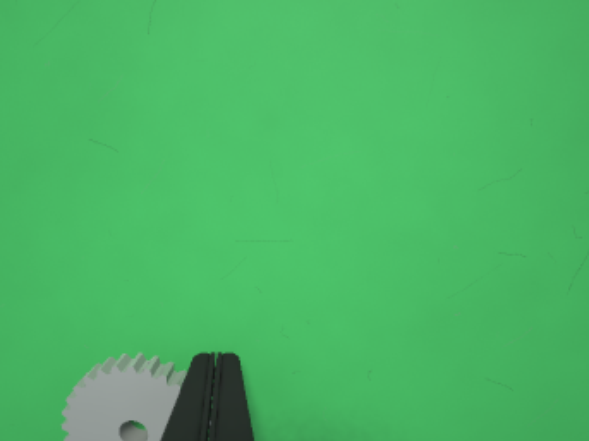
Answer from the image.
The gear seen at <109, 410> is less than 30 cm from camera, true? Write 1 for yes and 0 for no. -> 1
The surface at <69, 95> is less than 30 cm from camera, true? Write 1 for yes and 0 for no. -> 1
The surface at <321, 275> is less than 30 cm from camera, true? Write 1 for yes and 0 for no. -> 1
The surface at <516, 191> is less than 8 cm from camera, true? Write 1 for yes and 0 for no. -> 0
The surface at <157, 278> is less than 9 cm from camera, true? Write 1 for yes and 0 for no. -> 0
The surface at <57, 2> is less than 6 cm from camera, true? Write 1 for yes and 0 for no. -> 0
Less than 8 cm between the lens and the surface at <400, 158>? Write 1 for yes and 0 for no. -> 0
